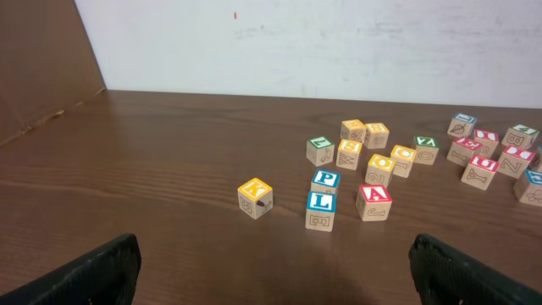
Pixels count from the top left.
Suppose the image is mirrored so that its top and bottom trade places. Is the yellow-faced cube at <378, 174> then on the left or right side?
right

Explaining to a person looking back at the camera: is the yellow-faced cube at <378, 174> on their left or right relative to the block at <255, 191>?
left

